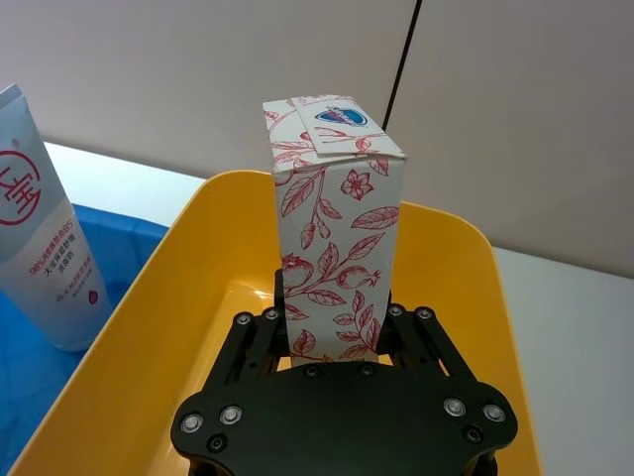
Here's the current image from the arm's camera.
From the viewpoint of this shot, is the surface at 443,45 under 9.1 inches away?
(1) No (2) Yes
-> 1
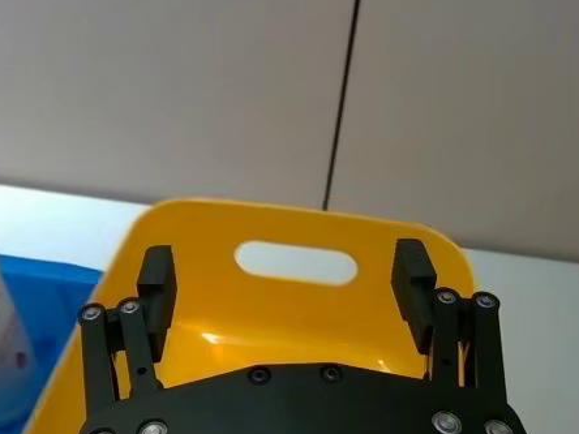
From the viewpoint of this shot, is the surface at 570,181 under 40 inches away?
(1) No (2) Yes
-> 2
